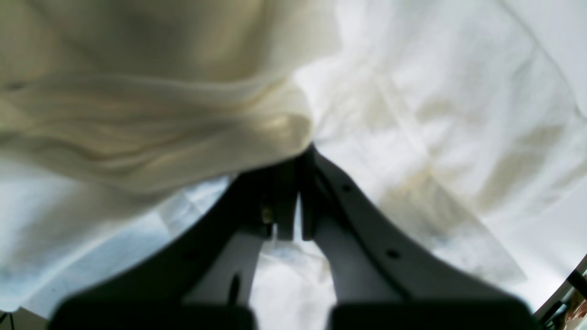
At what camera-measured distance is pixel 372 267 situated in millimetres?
56

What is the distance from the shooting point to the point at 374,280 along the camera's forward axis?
0.056m

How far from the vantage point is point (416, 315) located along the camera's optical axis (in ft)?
0.124

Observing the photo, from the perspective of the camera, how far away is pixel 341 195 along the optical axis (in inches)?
3.14

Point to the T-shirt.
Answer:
(183, 132)

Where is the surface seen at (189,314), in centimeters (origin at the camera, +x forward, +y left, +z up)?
(3.8, 1.6, -2.3)

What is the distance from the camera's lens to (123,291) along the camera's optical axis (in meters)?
0.047

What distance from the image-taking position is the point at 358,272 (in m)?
0.065

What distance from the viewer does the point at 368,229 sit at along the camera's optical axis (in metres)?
0.066

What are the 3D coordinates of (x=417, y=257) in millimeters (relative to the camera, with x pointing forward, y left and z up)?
(58, -29, -21)

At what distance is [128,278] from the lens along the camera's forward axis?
0.051 meters
